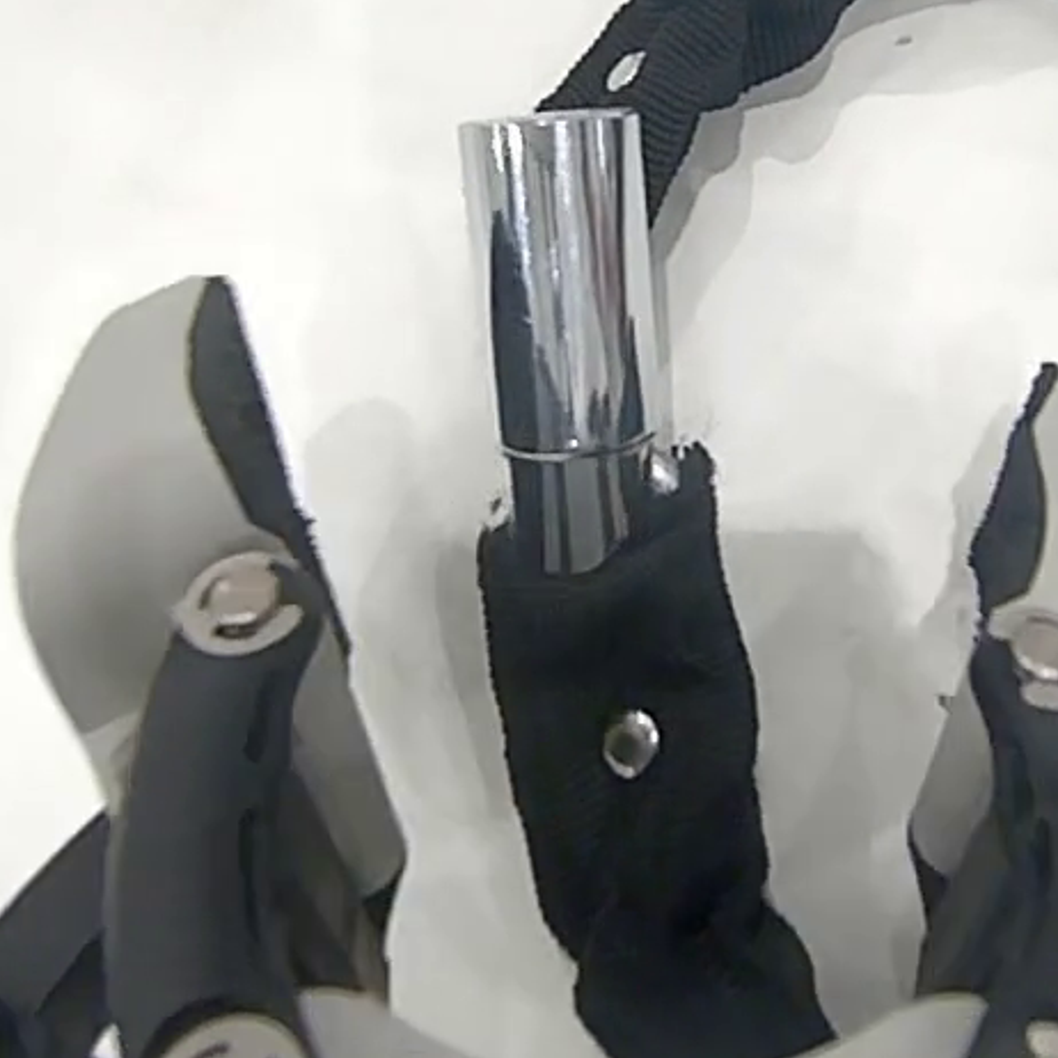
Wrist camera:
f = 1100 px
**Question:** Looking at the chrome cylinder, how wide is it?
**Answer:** 0.7 inches

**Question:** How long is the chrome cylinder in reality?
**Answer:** 1.8 inches

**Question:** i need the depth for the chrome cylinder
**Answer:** 4.3 inches

